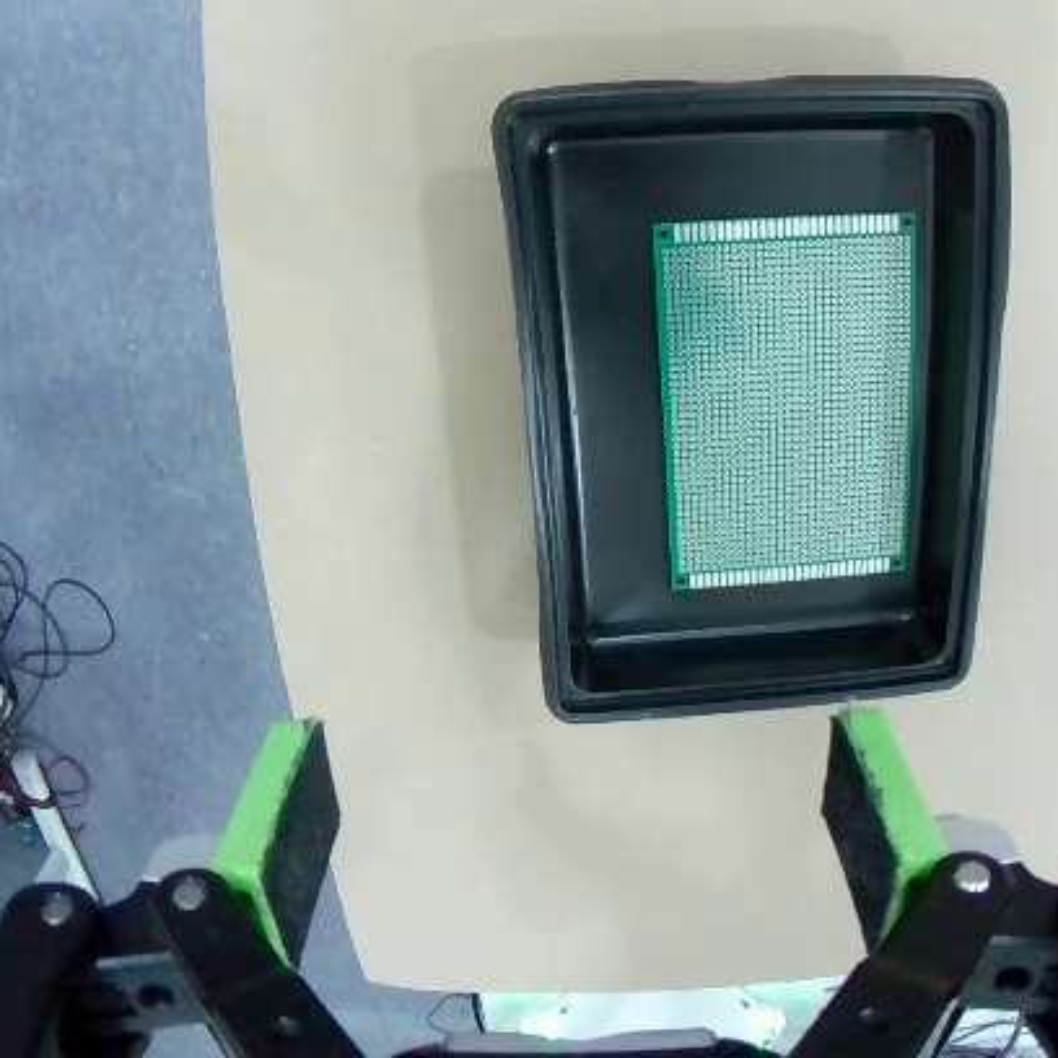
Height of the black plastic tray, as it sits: 3.2 centimeters
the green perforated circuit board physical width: 8.0 centimeters
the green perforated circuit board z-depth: 27.5 centimeters
